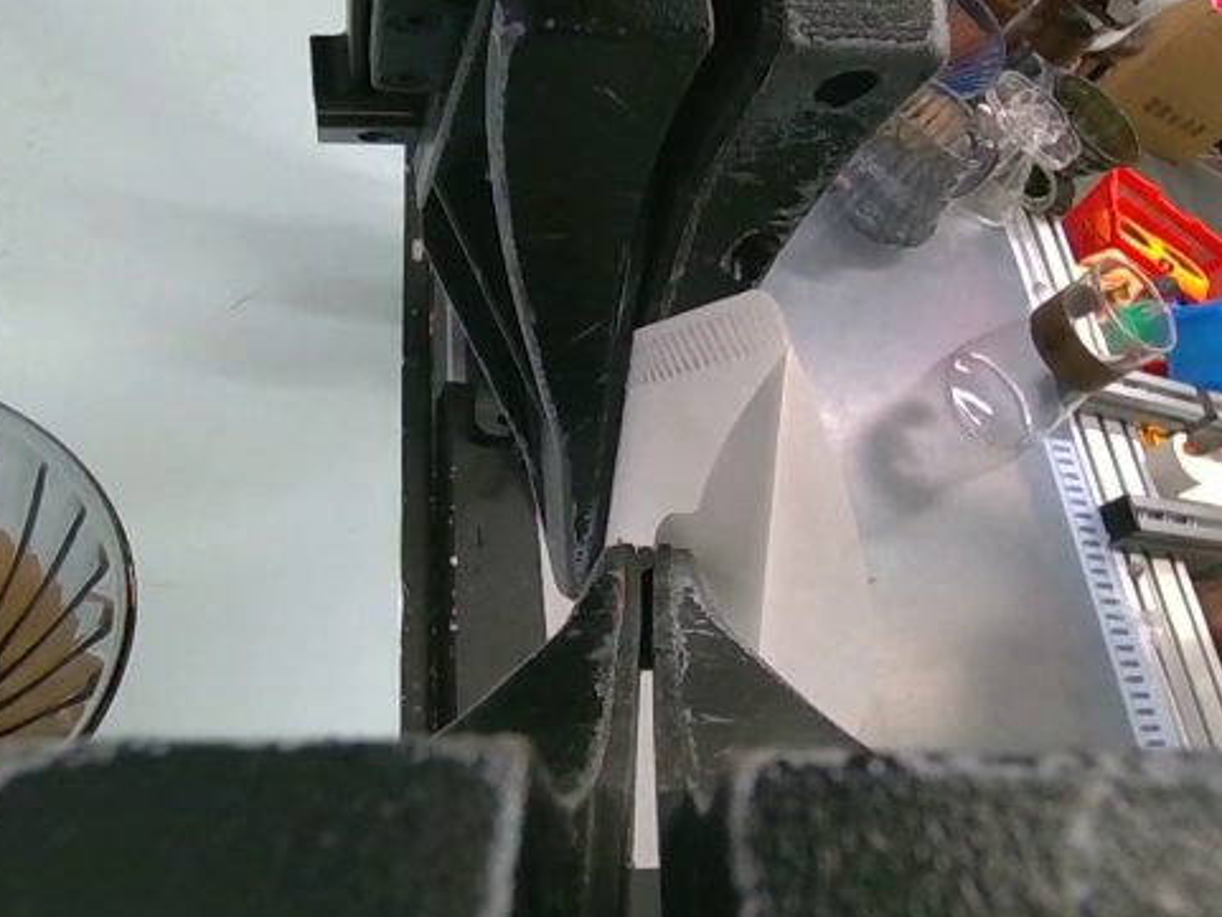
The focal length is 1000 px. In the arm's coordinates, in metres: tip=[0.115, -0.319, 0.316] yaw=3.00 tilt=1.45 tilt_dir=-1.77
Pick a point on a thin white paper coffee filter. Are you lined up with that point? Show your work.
Thin white paper coffee filter: at (735, 471)
Spot straight below the gripper: (289, 869)
Offset right in the picture ≈ 0.010 m
Offset up in the picture ≈ 0.015 m
Picture right, in the arm's axes = (cos(yaw), sin(yaw)) = (cos(3.00), sin(3.00)) = (-0.990, 0.141)
Picture up, in the arm's axes = (-sin(yaw), cos(yaw)) = (-0.141, -0.990)
Move = offset right * picture right + offset up * picture up = 0.010 * (-0.990, 0.141) + 0.015 * (-0.141, -0.990) = (-0.012, -0.013) m
New position = tip + move = (0.115, -0.319) + (-0.012, -0.013) = (0.103, -0.332) m
Distance to move = sqrt((-0.012)^2 + (-0.013)^2) = 0.018 m
Lined up (within 0.02 m)? 0.018 < 0.02, so yes
